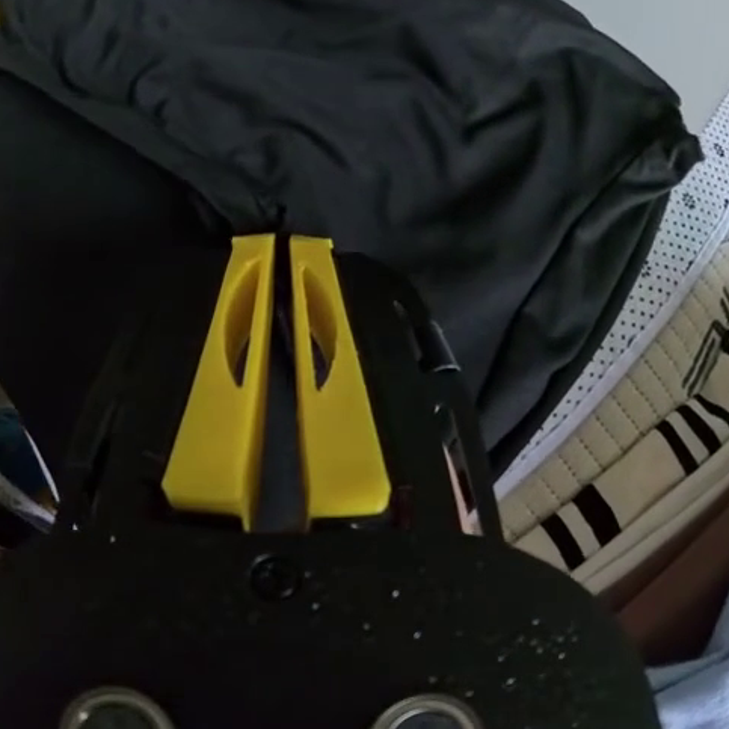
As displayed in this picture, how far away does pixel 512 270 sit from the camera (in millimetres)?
266

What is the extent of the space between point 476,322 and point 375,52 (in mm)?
203

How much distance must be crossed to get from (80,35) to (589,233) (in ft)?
1.509

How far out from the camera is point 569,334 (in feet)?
0.880

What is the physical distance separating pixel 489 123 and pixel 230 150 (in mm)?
185

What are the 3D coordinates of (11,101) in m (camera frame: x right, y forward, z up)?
(-0.301, 0.230, 0.210)

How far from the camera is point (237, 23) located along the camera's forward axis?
0.254 m

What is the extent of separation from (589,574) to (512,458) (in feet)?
0.365

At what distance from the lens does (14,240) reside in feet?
0.793

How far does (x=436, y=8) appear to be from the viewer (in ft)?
0.775

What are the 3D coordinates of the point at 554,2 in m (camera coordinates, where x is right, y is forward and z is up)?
(0.171, 0.243, 0.269)

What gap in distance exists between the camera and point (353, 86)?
0.260 metres

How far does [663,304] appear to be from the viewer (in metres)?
0.283

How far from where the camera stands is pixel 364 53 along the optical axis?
252mm

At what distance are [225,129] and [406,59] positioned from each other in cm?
14.3

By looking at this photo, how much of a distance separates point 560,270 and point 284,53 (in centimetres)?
25.5

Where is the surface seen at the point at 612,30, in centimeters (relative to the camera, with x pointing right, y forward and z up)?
(25.9, 29.2, 29.0)

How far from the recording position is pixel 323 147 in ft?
0.858
